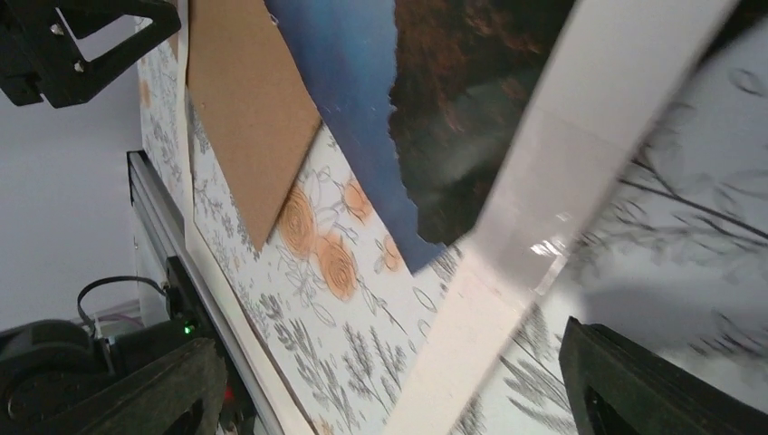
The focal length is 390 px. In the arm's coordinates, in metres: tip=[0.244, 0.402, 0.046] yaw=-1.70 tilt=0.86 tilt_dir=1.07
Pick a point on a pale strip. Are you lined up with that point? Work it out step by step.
Pale strip: pixel (633, 41)
Going straight down, the gripper lands at: (483, 317)
Error right in the picture ~ 0.037 m
Error up in the picture ~ 0.071 m
Picture right, in the arm's axes = (cos(yaw), sin(yaw)) = (cos(-1.70), sin(-1.70)) = (-0.129, -0.992)
Picture up, in the arm's axes = (-sin(yaw), cos(yaw)) = (0.992, -0.129)
Move = error right * picture right + error up * picture up = 0.037 * (-0.129, -0.992) + 0.071 * (0.992, -0.129) = (0.066, -0.046) m
New position = tip + move = (0.244, 0.402) + (0.066, -0.046) = (0.310, 0.356) m
Length of the move = sqrt(0.066**2 + (-0.046)**2) = 0.080 m
Lined up (within 0.02 m)? 0.080 >= 0.02, so no
